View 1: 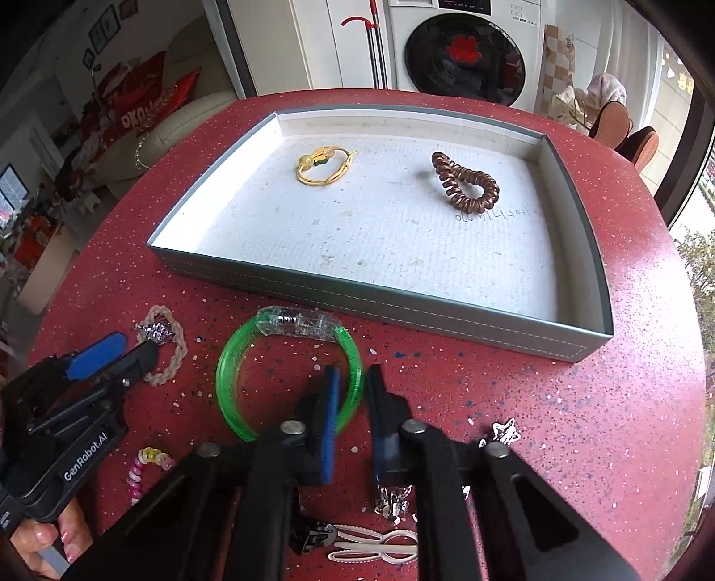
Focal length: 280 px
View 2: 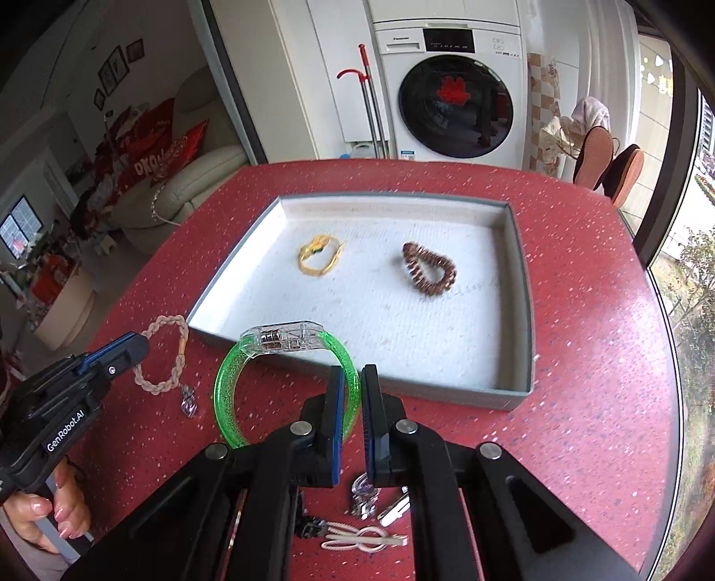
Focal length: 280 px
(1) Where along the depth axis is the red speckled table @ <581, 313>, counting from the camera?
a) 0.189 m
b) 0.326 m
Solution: a) 0.189 m
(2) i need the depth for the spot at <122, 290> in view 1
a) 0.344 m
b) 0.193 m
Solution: b) 0.193 m
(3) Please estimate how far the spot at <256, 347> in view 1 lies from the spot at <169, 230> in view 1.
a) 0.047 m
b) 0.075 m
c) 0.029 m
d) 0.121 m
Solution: d) 0.121 m
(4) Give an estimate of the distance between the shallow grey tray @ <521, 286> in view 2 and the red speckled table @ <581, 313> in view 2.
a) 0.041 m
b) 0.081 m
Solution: b) 0.081 m
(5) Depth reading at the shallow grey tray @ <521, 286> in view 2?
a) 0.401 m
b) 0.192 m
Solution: b) 0.192 m
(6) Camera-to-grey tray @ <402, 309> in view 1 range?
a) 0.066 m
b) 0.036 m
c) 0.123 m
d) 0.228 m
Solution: c) 0.123 m
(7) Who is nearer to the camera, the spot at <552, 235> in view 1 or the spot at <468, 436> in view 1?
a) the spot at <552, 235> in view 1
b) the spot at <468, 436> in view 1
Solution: b) the spot at <468, 436> in view 1
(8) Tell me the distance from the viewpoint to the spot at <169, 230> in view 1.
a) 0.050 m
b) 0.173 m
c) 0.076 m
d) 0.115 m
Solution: b) 0.173 m
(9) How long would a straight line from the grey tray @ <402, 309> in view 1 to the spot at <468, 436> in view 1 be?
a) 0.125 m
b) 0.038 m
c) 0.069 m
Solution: c) 0.069 m
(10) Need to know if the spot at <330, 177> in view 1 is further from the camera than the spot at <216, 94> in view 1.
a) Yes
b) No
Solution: b) No
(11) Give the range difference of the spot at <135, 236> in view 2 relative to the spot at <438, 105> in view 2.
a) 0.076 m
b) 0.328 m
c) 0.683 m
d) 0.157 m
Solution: b) 0.328 m
